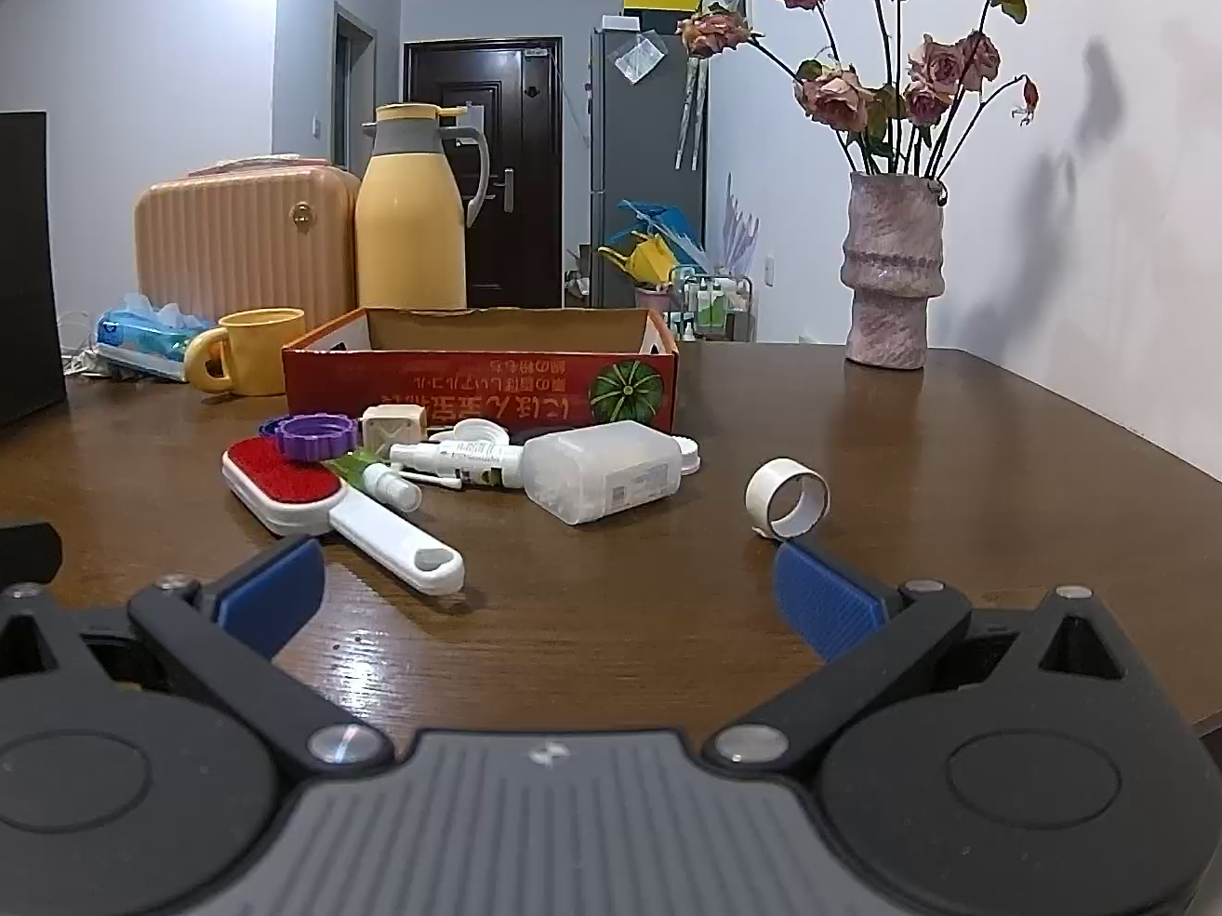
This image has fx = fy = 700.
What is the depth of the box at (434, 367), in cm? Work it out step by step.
Physical span ≈ 32.4 cm
Edge pixels: (283, 366), (676, 370)
Span in pixels = √((676 - 283)² + (370 - 366)²) = 393 px
Depth = focal length · physical span / span in pixels = 700 · 32.4 / 393 = 57.7 cm
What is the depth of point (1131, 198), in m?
0.529
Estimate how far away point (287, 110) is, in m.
2.952
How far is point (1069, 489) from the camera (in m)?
0.424
